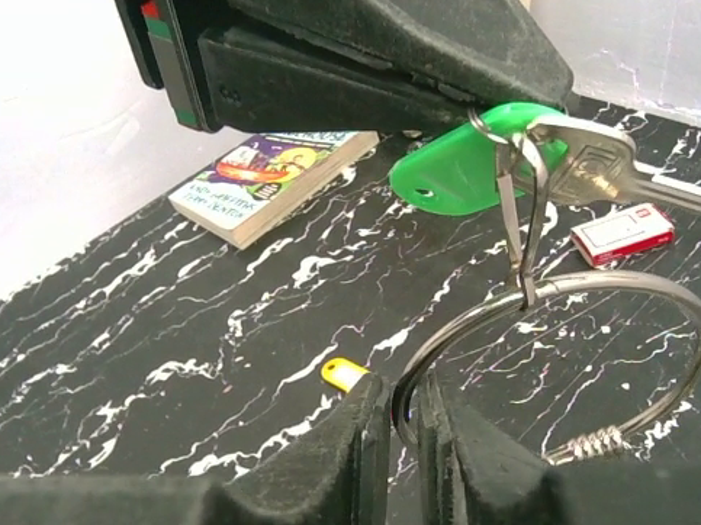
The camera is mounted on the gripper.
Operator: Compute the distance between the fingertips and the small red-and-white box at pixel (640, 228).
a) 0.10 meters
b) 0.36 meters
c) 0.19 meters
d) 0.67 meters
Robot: b)
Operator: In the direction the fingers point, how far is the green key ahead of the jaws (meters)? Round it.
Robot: 0.01 meters.
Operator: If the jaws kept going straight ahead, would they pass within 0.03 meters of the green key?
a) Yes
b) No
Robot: b)
